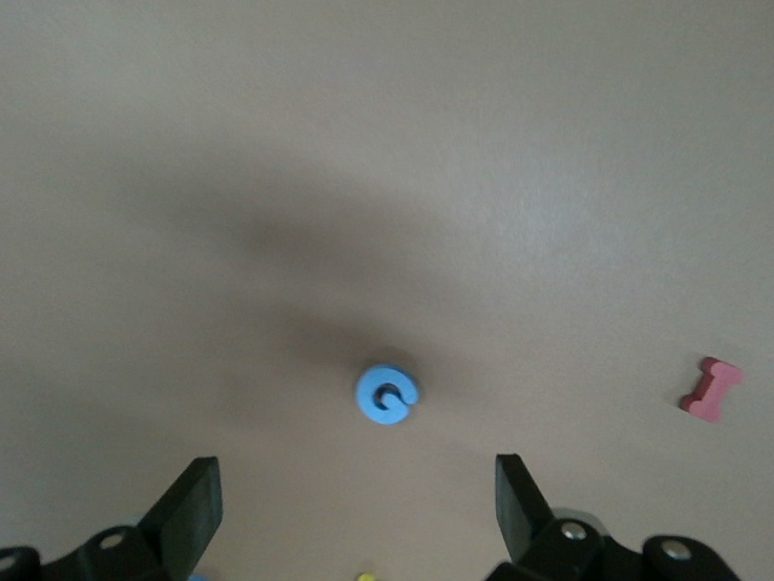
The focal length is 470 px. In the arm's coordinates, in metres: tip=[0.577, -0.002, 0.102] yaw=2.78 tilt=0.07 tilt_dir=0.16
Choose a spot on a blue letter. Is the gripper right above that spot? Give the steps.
Blue letter: at (386, 393)
Going straight down, the gripper lands at: (378, 376)
Gap right in the picture ≈ 0.005 m
Gap up in the picture ≈ -0.010 m
Picture right, in the arm's axes = (cos(yaw), sin(yaw)) = (cos(2.78), sin(2.78)) = (-0.935, 0.354)
Picture up, in the arm's axes = (-sin(yaw), cos(yaw)) = (-0.354, -0.935)
Move = gap right · picture right + gap up · picture up = 0.005 · (-0.935, 0.354) + (-0.010) · (-0.354, -0.935) = (-0.001, 0.011) m
Target = tip + move = (0.577, -0.002) + (-0.001, 0.011) = (0.576, 0.009) m
Length of the move = √((-0.001)² + 0.011²) = 0.011 m
Lined up (within 0.02 m)? 0.011 < 0.02, so yes
